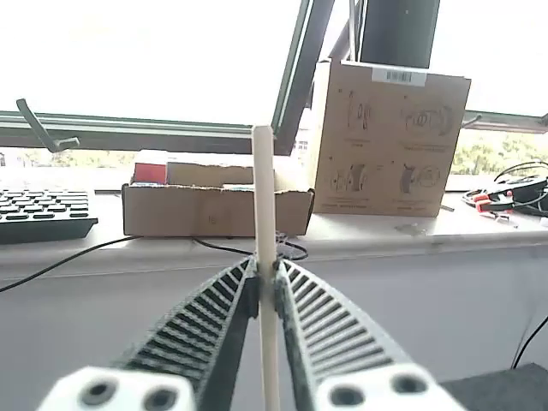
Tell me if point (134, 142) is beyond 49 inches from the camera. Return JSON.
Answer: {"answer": false}
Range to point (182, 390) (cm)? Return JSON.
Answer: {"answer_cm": 7.3}
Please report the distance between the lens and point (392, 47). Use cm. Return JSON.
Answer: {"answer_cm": 58.3}
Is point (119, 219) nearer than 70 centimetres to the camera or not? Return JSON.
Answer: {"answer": true}
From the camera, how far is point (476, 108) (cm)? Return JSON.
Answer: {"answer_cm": 104.4}
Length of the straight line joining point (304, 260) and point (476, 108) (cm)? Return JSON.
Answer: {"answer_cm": 85.6}
